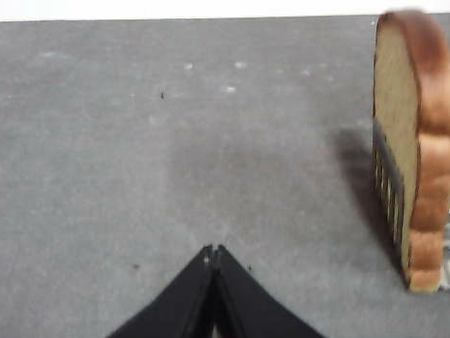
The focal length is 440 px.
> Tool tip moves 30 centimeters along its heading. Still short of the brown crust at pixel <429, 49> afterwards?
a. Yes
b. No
b
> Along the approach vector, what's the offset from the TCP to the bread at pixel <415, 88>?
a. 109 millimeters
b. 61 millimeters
a
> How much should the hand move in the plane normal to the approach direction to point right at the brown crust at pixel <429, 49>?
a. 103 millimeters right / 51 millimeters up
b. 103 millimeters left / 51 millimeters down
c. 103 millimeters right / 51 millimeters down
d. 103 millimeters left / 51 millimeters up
a
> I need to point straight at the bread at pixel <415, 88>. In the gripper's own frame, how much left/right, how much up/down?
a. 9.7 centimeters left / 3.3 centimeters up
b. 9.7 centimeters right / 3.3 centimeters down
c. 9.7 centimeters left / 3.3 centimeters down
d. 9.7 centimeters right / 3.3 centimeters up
d
